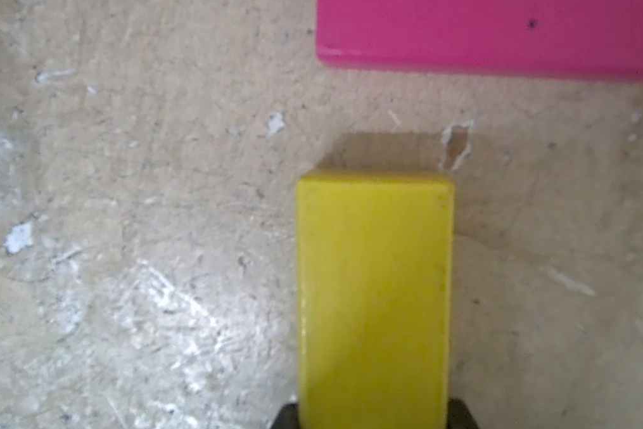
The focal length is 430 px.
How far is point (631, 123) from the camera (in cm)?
8.6
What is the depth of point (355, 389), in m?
0.08
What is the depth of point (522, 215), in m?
0.09
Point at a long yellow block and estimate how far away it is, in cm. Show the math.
Pixel: (374, 223)
Opposite edges: (300, 368), (447, 368)
Size in the image = 447 - 300 = 147 px
True size ≈ 2.7 cm
Depth = focal length * true size / size in the image = 430 * 2.7 / 147 = 7.9 cm
